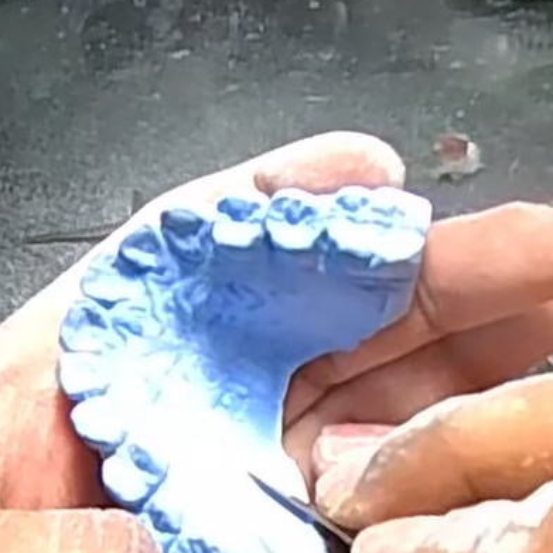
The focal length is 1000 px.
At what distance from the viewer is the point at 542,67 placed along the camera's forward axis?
1.387ft

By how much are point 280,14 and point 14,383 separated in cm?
33.8

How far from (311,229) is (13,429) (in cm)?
5.5

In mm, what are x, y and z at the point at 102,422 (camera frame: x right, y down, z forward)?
(-26, 22, 148)

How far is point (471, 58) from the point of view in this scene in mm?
429

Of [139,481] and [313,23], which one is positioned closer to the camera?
[139,481]

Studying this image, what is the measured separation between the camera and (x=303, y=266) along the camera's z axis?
0.146 m

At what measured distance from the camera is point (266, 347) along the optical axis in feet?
0.528

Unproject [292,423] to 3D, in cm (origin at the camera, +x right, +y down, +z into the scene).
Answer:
(0.2, 2.4, 16.4)

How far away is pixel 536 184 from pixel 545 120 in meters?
0.039

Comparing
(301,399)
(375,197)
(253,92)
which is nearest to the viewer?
(375,197)

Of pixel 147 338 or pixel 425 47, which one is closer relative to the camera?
pixel 147 338

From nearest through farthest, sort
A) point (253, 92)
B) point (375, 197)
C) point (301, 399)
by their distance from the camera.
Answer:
point (375, 197) → point (301, 399) → point (253, 92)

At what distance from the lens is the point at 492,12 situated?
1.488 ft

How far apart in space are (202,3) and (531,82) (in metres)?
0.156

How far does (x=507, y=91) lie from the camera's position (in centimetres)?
41.2

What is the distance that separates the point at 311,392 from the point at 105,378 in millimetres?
35

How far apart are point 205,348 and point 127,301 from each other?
0.015 meters

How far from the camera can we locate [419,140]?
390 millimetres

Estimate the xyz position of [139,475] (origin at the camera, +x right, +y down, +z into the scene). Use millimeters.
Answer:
(-20, 29, 145)

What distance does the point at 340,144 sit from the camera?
0.495 feet

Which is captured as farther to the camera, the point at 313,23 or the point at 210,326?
the point at 313,23

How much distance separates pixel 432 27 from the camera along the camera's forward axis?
1.467 feet
